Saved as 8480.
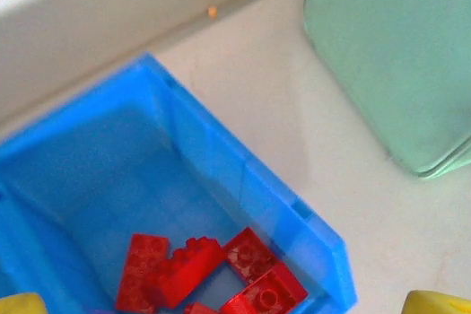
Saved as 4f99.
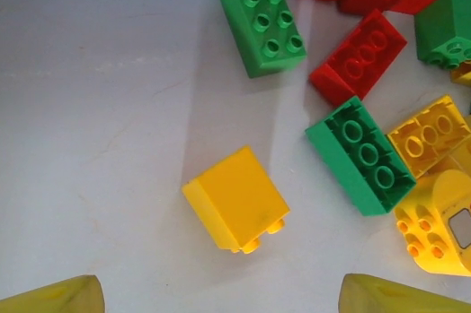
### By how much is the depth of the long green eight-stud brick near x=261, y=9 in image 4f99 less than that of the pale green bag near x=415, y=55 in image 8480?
8 cm

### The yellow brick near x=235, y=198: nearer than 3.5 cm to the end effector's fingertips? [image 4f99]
No

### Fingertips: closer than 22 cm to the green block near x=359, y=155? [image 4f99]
Yes

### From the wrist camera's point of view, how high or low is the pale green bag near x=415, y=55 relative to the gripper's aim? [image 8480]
4 cm up

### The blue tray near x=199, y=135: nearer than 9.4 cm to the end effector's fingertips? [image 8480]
No

